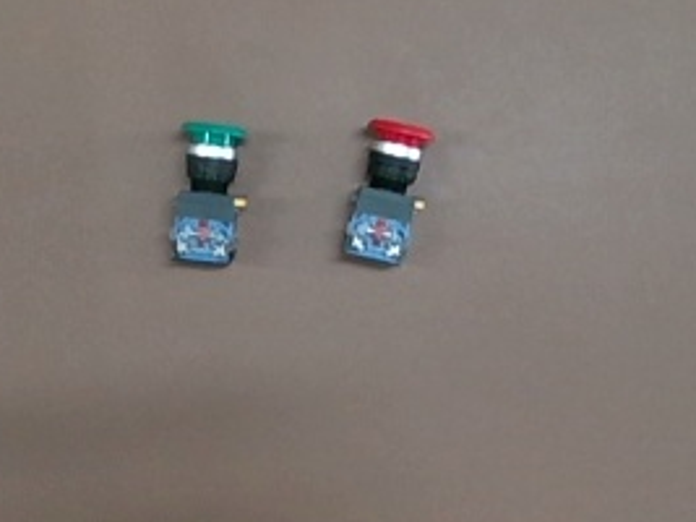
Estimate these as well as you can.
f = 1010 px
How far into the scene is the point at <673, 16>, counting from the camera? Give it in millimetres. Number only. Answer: 605
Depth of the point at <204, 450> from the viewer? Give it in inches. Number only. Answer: 23.7
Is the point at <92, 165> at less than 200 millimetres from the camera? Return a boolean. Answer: false
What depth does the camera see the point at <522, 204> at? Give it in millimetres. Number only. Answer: 604
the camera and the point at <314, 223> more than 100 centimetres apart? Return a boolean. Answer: false
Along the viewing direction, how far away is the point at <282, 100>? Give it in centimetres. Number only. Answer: 59.9
